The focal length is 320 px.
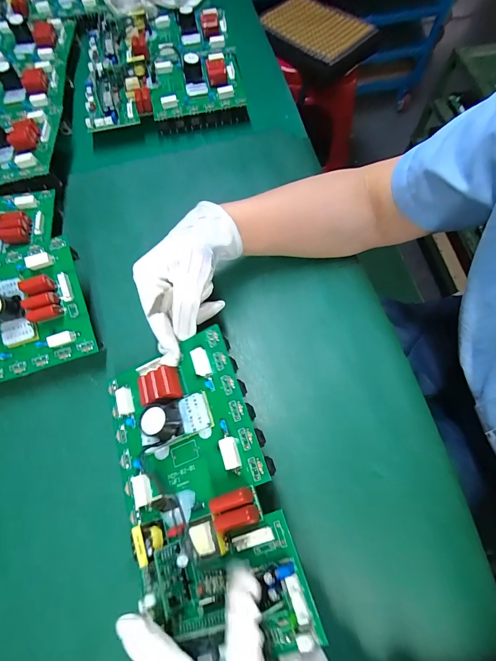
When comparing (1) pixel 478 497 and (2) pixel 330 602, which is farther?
(1) pixel 478 497

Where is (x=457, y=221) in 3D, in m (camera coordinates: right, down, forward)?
(0.201, -0.102, 0.316)

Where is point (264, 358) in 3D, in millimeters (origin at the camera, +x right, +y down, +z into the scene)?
(17, 32, 340)

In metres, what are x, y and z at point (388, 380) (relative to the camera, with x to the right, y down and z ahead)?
(0.142, 0.053, 0.325)

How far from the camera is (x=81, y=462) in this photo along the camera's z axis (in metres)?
0.31

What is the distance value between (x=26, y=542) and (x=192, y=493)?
17.4 cm

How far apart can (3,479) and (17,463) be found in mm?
18

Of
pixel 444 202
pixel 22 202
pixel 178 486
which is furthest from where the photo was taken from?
pixel 22 202

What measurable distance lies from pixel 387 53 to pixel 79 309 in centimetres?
173.0

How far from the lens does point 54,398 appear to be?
330mm

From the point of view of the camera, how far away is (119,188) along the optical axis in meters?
0.45

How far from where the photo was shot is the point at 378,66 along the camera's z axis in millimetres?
1415

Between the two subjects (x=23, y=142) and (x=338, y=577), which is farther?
(x=23, y=142)

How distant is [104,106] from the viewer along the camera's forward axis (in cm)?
45.3

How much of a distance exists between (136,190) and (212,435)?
14.41 inches

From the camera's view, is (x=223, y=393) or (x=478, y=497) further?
(x=478, y=497)

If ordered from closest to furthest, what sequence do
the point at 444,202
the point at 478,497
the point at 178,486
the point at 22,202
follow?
the point at 178,486 → the point at 444,202 → the point at 478,497 → the point at 22,202

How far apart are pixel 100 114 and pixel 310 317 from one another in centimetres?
41.2

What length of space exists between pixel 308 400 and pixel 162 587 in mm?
198

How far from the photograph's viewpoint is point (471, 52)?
3.323 feet

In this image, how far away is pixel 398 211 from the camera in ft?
1.11

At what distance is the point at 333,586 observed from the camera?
10.15 inches

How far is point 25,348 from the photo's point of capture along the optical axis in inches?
12.35
